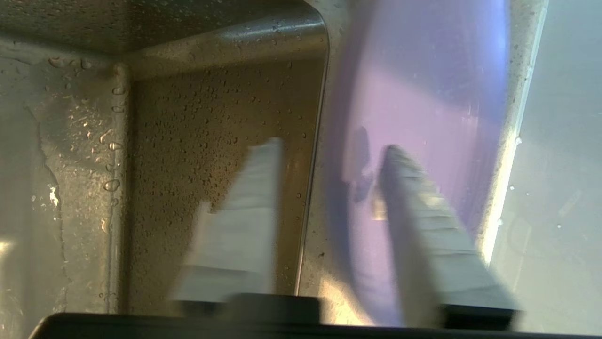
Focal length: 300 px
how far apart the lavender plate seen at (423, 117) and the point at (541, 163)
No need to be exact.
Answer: approx. 164 mm
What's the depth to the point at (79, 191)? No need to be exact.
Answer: approx. 255 mm
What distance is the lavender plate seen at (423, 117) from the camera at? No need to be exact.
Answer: approx. 147 mm
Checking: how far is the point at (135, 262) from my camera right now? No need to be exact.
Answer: approx. 270 mm
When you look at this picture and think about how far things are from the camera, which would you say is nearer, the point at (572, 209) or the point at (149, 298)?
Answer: the point at (572, 209)
